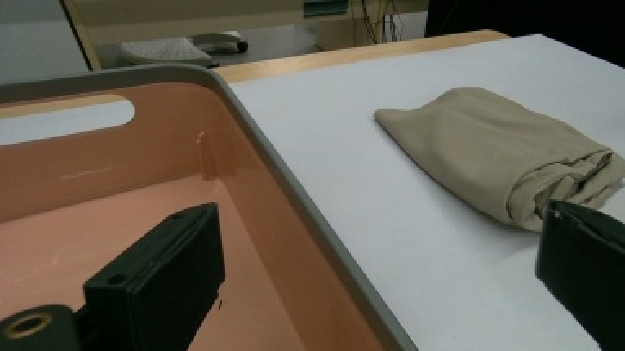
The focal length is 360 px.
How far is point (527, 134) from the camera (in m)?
0.317
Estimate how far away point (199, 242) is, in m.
0.082
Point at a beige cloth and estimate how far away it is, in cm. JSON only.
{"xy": [508, 157], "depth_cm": 27.8}
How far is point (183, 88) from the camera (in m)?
0.236
